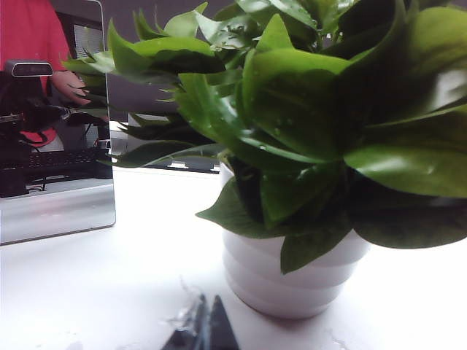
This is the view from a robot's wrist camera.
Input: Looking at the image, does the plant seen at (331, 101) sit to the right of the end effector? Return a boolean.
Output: true
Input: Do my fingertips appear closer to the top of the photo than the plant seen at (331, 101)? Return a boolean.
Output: false
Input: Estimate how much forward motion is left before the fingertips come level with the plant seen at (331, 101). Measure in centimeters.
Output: 8.5
